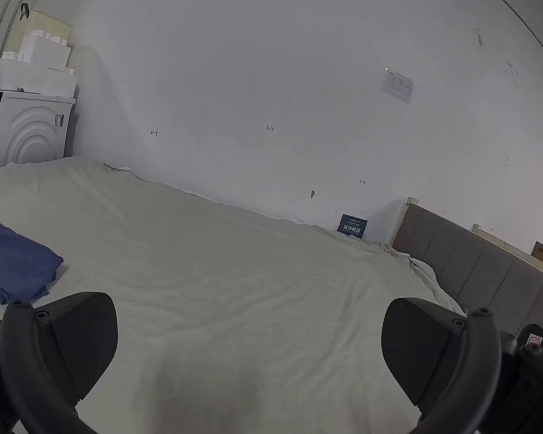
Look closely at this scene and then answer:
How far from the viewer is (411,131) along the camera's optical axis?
49.28 inches

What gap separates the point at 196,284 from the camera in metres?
0.54

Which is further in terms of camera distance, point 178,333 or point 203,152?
point 203,152

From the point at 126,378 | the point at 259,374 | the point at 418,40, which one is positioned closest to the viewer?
the point at 126,378

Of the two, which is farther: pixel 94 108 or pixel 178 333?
pixel 94 108

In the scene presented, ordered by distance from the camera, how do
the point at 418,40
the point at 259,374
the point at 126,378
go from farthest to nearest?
the point at 418,40, the point at 259,374, the point at 126,378

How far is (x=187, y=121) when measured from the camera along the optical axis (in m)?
1.18

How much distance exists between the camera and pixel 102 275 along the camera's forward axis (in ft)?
1.41

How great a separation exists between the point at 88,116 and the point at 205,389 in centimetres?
163.0

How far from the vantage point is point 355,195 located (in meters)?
1.36

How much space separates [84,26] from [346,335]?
2.20 metres

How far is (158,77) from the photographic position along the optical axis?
1.09 metres

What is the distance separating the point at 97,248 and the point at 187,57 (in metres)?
1.13

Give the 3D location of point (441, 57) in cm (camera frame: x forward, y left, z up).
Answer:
(109.7, -120.0, 102.7)

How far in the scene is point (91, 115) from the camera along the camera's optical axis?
3.692ft

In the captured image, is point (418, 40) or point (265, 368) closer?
point (265, 368)

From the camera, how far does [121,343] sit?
31.5 cm

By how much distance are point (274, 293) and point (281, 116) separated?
0.95 meters

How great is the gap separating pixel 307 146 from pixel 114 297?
3.765 feet

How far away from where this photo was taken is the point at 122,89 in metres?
1.09

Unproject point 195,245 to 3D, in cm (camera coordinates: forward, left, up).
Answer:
(71.5, 23.5, -9.2)

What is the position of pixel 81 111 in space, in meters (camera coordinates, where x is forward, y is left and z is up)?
(1.111, 1.252, 0.658)

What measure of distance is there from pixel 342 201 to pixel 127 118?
4.533ft
